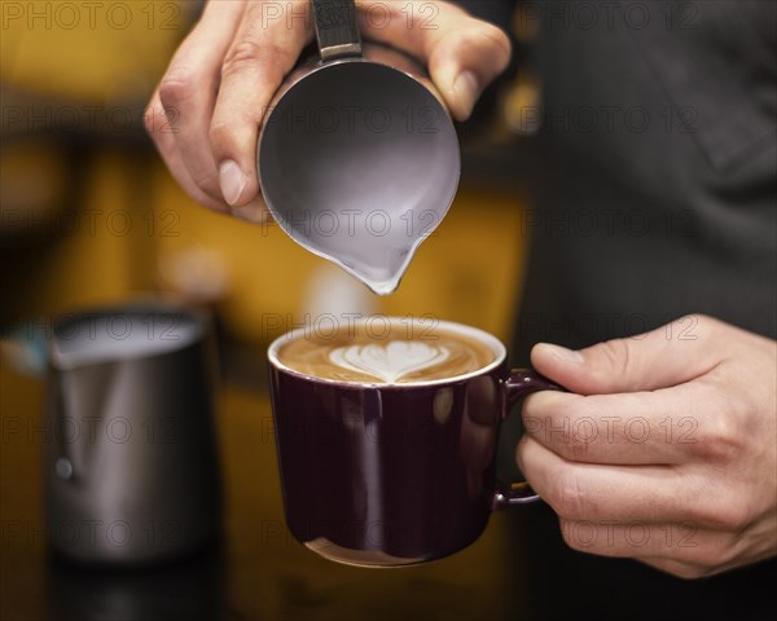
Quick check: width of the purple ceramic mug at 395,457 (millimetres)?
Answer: About 89 millimetres.
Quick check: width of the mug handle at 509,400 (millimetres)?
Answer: About 25 millimetres.
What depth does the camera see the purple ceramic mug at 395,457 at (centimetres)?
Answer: Depth: 52.7 centimetres.
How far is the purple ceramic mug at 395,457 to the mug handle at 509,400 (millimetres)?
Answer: Estimated: 57 millimetres.
